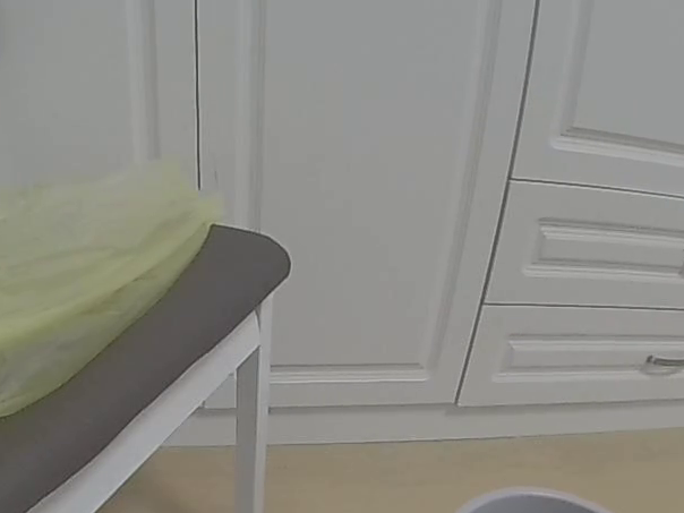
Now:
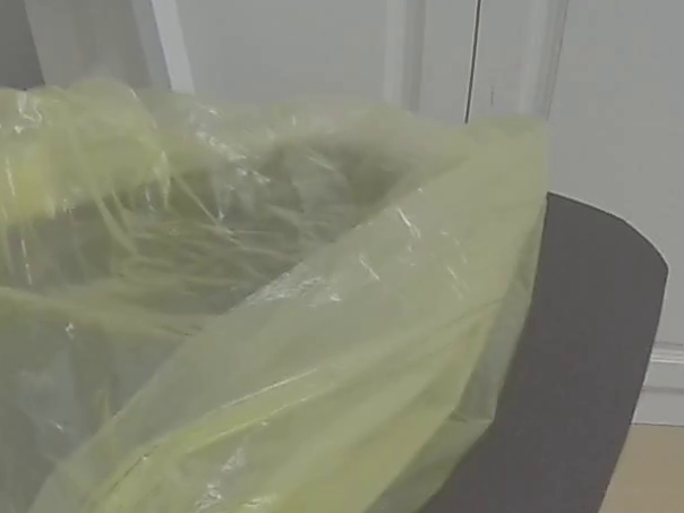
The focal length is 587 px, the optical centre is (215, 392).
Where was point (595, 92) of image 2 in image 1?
[295, 167]
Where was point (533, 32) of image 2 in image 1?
[241, 127]
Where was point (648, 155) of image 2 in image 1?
[347, 211]
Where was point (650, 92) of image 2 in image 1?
[339, 162]
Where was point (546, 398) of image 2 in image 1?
[155, 322]
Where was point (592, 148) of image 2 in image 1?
[301, 210]
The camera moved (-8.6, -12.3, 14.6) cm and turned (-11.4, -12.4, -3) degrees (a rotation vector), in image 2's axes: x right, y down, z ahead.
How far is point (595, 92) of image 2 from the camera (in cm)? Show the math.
In image 1: (295, 167)
Lens distortion: too large to triangulate
Depth ≈ 42.9 cm
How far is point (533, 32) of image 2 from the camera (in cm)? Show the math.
In image 1: (241, 127)
Lens distortion: too large to triangulate
Depth ≈ 40.7 cm
